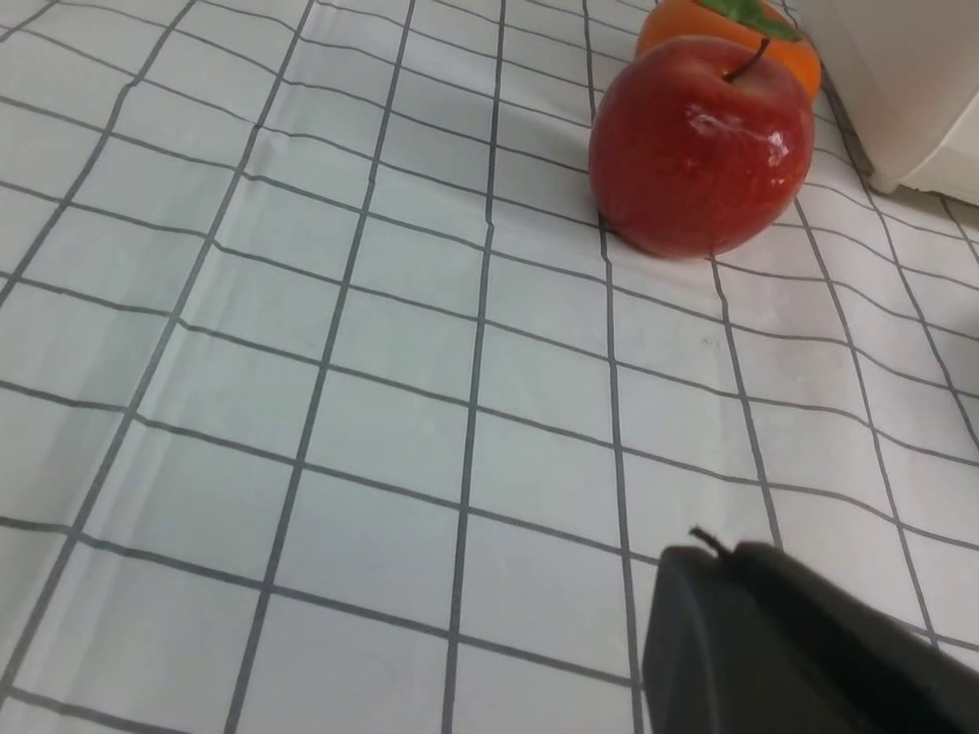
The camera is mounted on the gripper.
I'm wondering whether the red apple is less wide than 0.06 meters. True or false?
false
